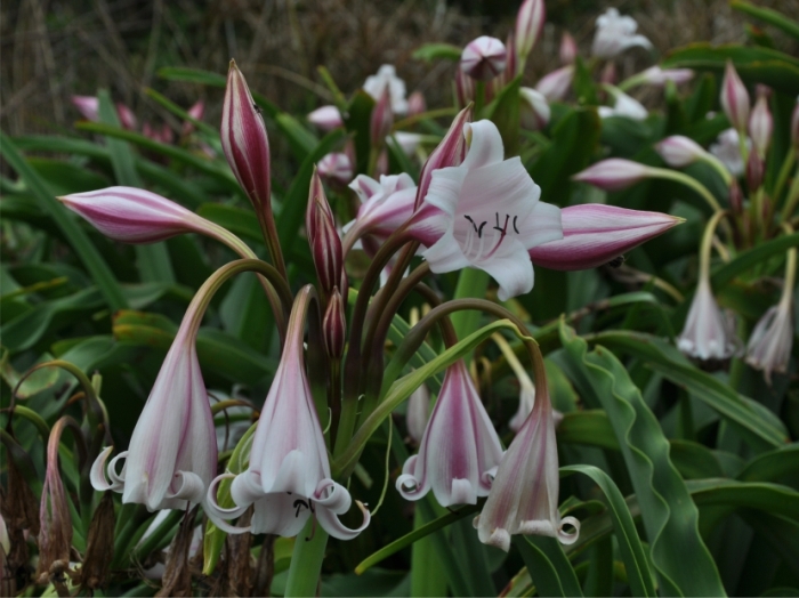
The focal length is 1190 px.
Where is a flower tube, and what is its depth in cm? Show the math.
Pixel: (453, 446)
Endpoints: (441, 504), (465, 364)
Apparent span = √((465 - 441)² + (504 - 364)²) = 142 px
Physical span ≈ 7.4 cm
Depth = focal length × physical span / apparent span = 1190 × 7.4 / 142 = 62.0 cm
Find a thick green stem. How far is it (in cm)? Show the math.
Pixel: (307, 560)
Endpoints: (299, 595), (315, 518)
Apparent span = √((315 - 299)² + (595 - 518)²) = 79 px
Physical span ≈ 4.1 cm
Depth = focal length × physical span / apparent span = 1190 × 4.1 / 79 = 61.8 cm
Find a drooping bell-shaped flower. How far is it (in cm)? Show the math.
Pixel: (289, 458)
Endpoints: (284, 535), (303, 289)
Apparent span = √((303 - 284)² + (535 - 289)²) = 247 px
Physical span ≈ 11.3 cm
Depth = focal length × physical span / apparent span = 1190 × 11.3 / 247 = 54.4 cm
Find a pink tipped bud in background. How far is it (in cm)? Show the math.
Pixel: (245, 142)
Endpoints: (231, 61), (259, 217)
Apparent span = √((259 - 231)² + (217 - 61)²) = 158 px
Physical span ≈ 8.0 cm
Depth = focal length × physical span / apparent span = 1190 × 8.0 / 158 = 60.3 cm
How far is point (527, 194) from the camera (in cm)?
56.9
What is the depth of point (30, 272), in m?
1.33
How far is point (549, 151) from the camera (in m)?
1.20
